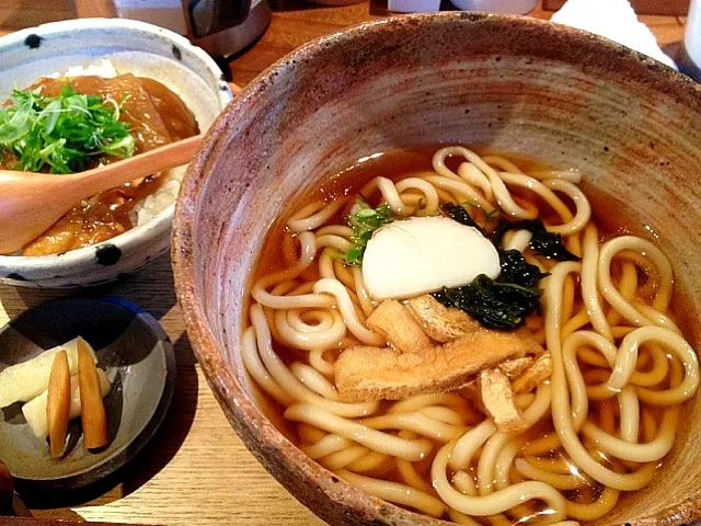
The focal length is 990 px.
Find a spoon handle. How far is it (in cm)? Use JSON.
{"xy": [139, 166], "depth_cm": 45.1}
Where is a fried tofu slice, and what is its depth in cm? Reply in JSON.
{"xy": [425, 365], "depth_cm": 38.8}
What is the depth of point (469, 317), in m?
0.399
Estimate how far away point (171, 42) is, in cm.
50.9
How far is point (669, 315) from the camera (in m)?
0.414
